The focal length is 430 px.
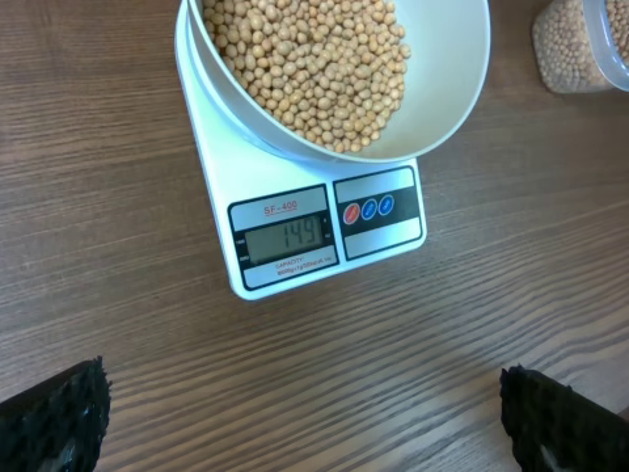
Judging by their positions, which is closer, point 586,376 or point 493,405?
point 493,405

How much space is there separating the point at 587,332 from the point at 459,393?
0.544ft

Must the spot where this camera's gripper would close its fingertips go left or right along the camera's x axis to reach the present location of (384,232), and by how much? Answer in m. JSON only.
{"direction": "right", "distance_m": 0.050}

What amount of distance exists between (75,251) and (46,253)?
14 mm

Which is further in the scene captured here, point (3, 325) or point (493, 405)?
point (493, 405)

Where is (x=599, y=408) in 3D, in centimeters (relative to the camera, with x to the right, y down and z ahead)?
(5.1, 3.1, 7.4)

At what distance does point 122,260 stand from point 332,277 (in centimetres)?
13.7

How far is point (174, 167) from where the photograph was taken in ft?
0.868

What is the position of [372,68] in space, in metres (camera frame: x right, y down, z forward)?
(0.036, -0.102, 0.260)

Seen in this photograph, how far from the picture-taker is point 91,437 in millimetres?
88

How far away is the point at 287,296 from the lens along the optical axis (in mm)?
289

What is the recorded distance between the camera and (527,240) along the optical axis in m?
0.382

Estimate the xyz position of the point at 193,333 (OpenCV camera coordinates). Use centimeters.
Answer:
(-7.5, 6.0, 26.3)

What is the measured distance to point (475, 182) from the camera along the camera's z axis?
36.1 cm

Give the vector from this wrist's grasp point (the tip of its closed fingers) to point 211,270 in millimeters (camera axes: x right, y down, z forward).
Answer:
(-65, -12, 175)

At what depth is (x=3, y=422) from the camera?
0.209 ft

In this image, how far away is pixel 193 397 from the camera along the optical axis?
0.261 m

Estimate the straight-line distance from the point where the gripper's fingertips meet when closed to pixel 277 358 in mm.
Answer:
196

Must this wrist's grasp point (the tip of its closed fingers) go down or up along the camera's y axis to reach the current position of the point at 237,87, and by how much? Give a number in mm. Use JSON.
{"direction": "up", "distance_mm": 95}

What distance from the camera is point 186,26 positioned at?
221 millimetres

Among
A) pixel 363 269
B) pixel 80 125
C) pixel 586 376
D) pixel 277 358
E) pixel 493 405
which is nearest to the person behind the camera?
pixel 80 125

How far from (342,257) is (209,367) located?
112mm

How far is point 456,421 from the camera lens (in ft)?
1.114

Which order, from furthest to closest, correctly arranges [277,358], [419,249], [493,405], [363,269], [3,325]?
[493,405] → [419,249] → [363,269] → [277,358] → [3,325]

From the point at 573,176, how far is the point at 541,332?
15.6cm

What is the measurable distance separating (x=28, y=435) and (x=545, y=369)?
0.416m

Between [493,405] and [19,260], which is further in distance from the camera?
[493,405]
